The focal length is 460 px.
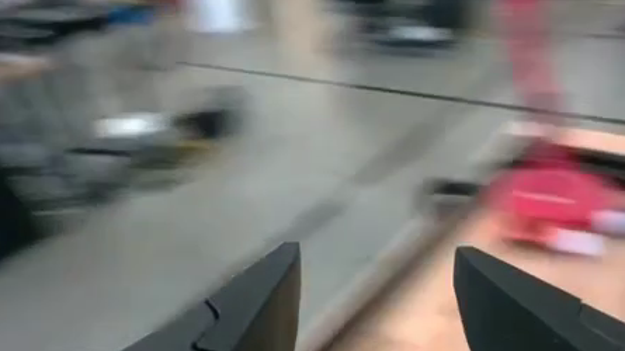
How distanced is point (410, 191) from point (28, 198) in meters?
1.888

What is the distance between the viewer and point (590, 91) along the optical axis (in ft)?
9.411

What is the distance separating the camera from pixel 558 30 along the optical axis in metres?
4.128

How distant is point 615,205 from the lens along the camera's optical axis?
0.551 metres

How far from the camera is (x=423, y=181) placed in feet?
7.517

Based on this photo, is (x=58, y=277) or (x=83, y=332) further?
(x=58, y=277)

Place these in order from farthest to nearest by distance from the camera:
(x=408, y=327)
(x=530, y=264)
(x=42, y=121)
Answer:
(x=42, y=121), (x=530, y=264), (x=408, y=327)

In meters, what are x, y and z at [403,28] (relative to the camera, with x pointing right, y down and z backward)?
(0.859, -1.370, -4.230)

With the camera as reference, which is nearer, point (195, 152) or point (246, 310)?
point (246, 310)

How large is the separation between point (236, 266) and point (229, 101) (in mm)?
1619

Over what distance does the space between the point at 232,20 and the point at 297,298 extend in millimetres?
5916

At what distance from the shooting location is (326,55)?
14.849ft

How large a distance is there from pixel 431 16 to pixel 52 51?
320.4cm

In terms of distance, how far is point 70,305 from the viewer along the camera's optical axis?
191.5 cm

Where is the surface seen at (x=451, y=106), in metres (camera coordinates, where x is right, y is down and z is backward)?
(0.948, -0.472, -3.052)

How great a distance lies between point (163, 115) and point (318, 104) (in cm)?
111.5

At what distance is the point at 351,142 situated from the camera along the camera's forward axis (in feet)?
9.232

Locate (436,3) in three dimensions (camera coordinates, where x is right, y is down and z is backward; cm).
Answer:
(117.2, -162.3, -425.4)

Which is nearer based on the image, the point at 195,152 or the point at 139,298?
the point at 139,298

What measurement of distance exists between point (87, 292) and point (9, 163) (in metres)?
0.778

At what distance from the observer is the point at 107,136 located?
3129mm

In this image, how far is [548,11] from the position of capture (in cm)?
477.4

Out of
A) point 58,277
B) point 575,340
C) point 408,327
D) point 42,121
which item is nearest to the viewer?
point 575,340
